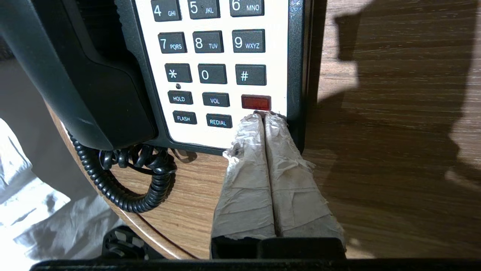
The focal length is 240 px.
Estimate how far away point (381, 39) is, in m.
0.12
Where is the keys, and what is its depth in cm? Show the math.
Position in the image: (209, 71)
Edges: (198, 74), (226, 74)
Size in pixels = 226 - 198 = 28 px
Real size ≈ 1.5 cm
Distance from the camera = focal length · real size / size in pixels = 240 · 1.5 / 28 = 12.9 cm
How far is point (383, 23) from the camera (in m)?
0.12
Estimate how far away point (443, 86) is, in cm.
11.7
